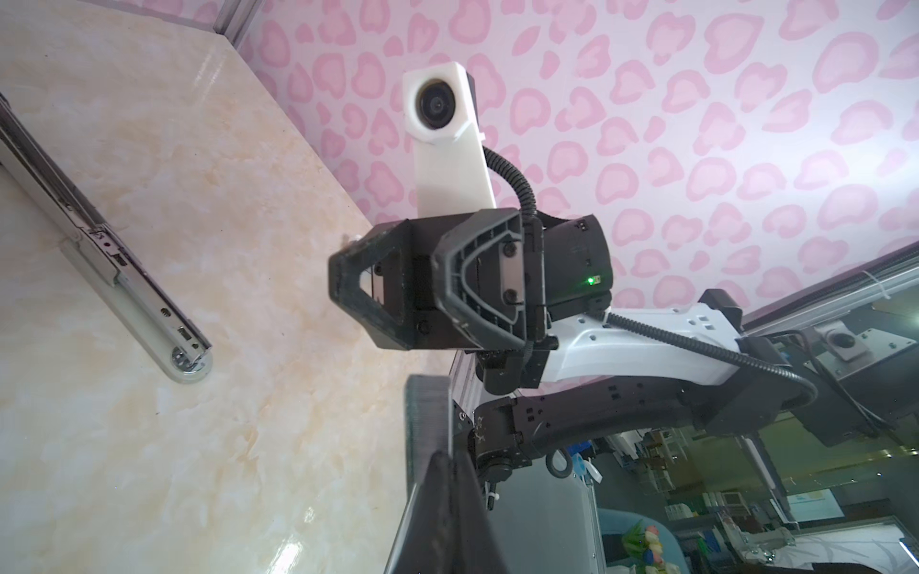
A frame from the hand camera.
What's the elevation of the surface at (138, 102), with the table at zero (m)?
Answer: About 0.000 metres
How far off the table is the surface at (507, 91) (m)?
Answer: About 0.336 metres
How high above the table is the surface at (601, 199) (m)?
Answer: About 0.374 metres
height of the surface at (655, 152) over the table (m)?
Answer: About 0.479 metres
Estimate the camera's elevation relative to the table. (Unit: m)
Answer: About 0.360 metres
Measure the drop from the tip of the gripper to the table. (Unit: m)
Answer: About 0.292 metres
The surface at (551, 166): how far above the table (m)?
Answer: About 0.331 metres
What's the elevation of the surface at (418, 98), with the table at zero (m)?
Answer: About 0.316 metres
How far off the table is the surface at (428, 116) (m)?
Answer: About 0.315 metres
